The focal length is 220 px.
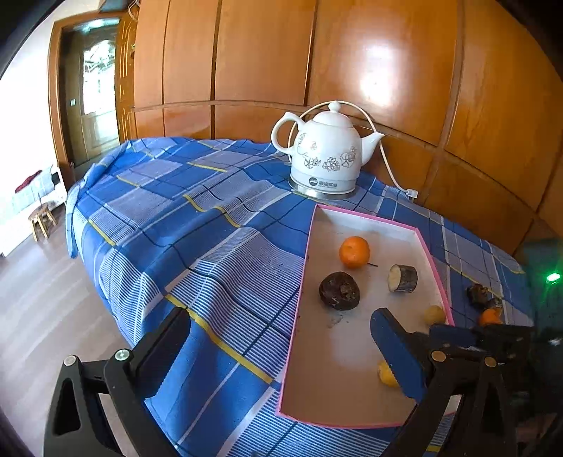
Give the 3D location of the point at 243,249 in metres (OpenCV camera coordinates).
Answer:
(-0.046, 0.006, 0.271)

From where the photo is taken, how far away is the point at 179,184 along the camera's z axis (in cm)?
43.9

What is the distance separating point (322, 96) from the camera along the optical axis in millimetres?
483

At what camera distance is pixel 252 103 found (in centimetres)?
59.6

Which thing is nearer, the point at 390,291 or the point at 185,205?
the point at 390,291

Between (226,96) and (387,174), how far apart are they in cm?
59.9

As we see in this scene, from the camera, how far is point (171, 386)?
0.477 ft

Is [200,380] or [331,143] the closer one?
[200,380]

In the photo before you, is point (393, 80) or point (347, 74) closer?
point (393, 80)

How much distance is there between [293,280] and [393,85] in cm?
52.2

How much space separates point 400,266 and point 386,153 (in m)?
0.387

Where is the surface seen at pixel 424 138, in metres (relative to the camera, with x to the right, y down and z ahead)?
(0.362, -0.268, 0.402)

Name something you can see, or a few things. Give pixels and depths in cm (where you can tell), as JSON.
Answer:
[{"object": "doorway", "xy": [93, 91]}, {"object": "blue plaid tablecloth", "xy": [197, 225], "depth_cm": 29.3}, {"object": "small wooden stool", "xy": [37, 218]}, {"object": "wooden wall panels", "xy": [352, 60]}, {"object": "white ceramic kettle", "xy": [326, 155], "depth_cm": 37.2}]

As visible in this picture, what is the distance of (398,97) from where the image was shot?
380mm

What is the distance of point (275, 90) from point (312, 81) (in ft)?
0.410

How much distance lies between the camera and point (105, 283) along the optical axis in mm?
249

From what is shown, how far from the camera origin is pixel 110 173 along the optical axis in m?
0.503

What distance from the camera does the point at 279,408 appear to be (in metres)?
0.121
